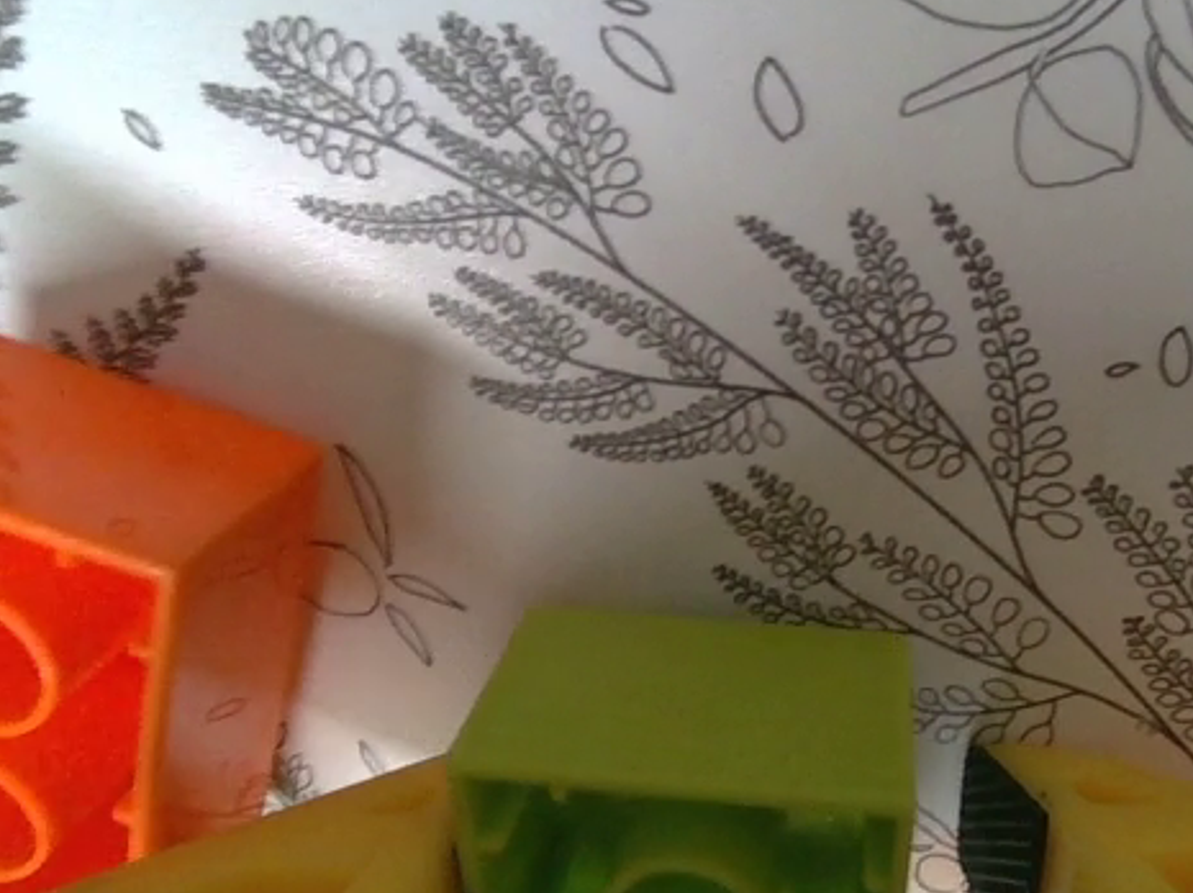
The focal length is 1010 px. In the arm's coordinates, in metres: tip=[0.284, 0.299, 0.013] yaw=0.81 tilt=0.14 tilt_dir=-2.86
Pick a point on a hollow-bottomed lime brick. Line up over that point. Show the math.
Hollow-bottomed lime brick: at (683, 732)
Where the gripper would land: (754, 791)
Gap right in the picture ≈ -0.002 m
Gap up in the picture ≈ 0.018 m
Picture right, in the arm's axes = (cos(yaw), sin(yaw)) = (cos(0.81), sin(0.81)) = (0.689, 0.724)
Picture up, in the arm's axes = (-sin(yaw), cos(yaw)) = (-0.724, 0.689)
Move = gap right * picture right + gap up * picture up = -0.002 * (0.689, 0.724) + 0.018 * (-0.724, 0.689) = (-0.014, 0.011) m
New position = tip + move = (0.284, 0.299) + (-0.014, 0.011) = (0.270, 0.310) m
Length of the move = sqrt((-0.014)^2 + 0.011^2) = 0.018 m
Lined up already (within 0.02 m)? 0.018 < 0.02, so yes
